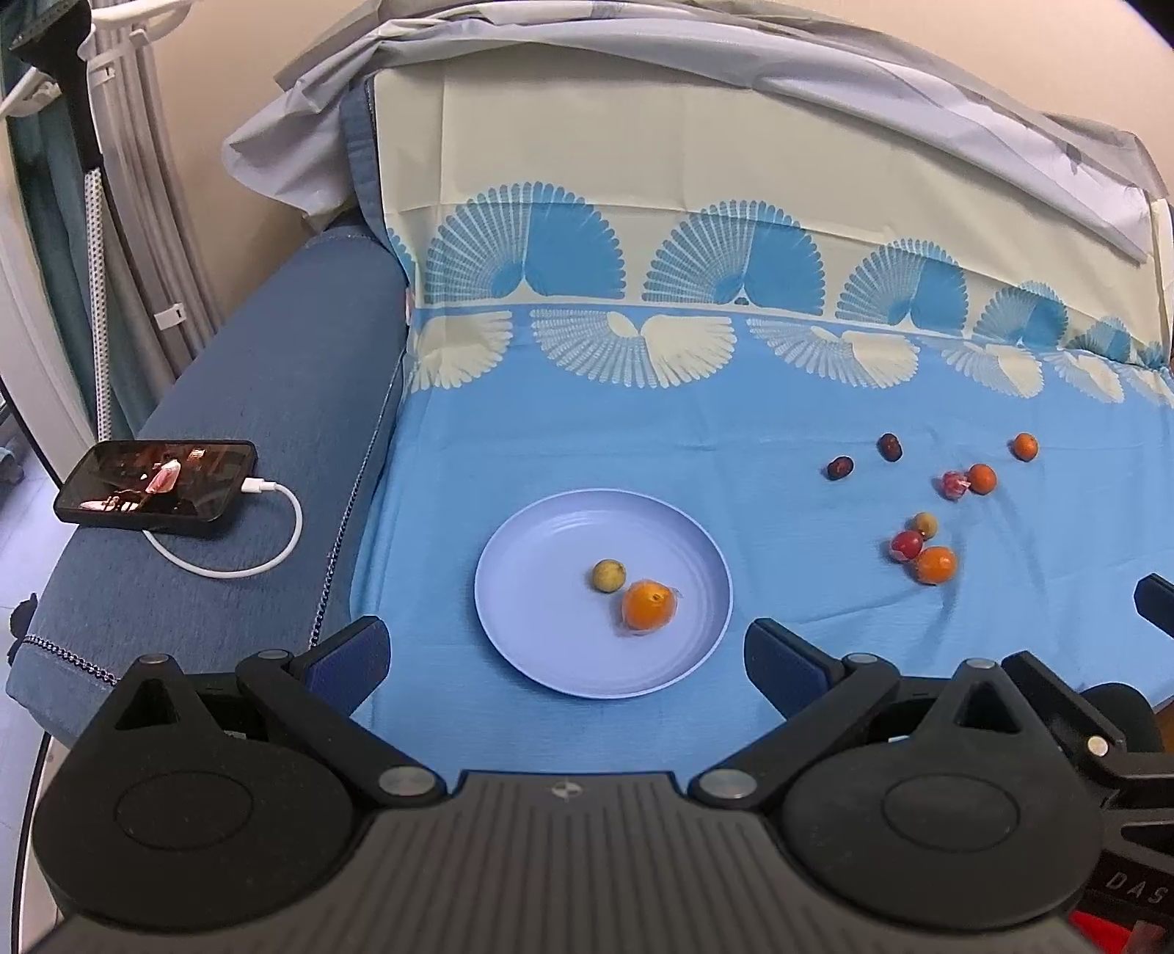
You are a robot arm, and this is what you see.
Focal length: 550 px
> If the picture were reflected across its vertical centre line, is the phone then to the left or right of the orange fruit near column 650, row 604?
right
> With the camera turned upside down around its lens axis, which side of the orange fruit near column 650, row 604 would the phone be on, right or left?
right
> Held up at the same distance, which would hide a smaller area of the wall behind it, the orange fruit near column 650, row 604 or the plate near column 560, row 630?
the orange fruit
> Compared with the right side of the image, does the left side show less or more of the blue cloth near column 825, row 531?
less
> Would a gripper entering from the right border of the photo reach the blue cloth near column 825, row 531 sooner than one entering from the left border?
yes
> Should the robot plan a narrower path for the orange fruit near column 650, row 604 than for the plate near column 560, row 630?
yes
